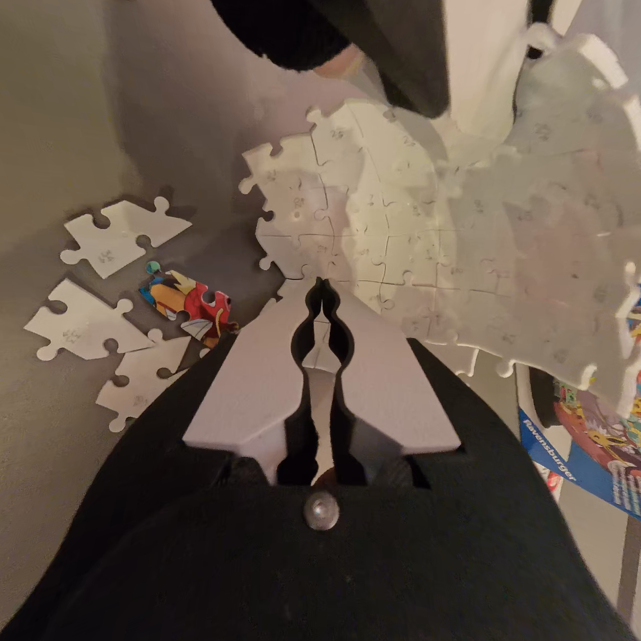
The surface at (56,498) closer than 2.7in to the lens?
no
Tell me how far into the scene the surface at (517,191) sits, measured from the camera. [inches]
Estimated at 3.5in.
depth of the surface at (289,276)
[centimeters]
Depth: 14.5cm.
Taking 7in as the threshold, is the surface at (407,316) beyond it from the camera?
no
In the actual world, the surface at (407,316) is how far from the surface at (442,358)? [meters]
I get 0.025m.
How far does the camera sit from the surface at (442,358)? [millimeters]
135mm from the camera.
